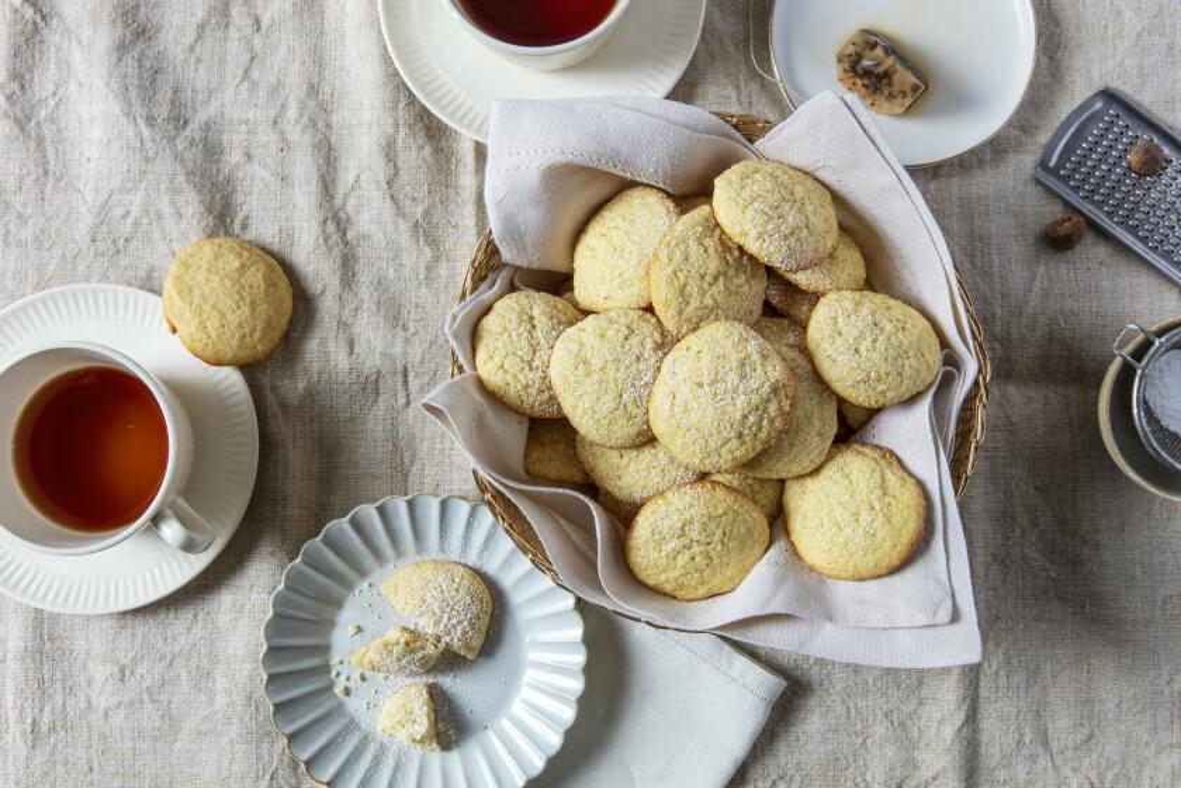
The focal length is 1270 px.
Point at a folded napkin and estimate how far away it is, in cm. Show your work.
Pixel: (900, 263)
Endpoints: (567, 103), (925, 664)
Span in the image = √((925 − 567)² + (664 − 103)²) = 665 px
Real span ≈ 30.6 cm
Distance from the camera = focal length × real span ÷ span in the image = 1270 × 30.6 ÷ 665 = 58.4 cm
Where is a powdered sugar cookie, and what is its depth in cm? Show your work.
Pixel: (696, 541)
Endpoints: (627, 559), (766, 522)
Span in the image = √((766 − 627)² + (559 − 522)²) = 144 px
Real span ≈ 6.6 cm
Distance from the camera = focal length × real span ÷ span in the image = 1270 × 6.6 ÷ 144 = 58.2 cm
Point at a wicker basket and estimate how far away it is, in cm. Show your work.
Pixel: (966, 421)
Endpoints: (452, 375), (991, 370)
Span in the image = √((991 − 452)² + (375 − 370)²) = 539 px
Real span ≈ 25.4 cm
Distance from the camera = focal length × real span ÷ span in the image = 1270 × 25.4 ÷ 539 = 59.8 cm
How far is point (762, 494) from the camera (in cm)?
60.5
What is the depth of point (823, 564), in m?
0.58
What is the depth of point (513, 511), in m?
0.60
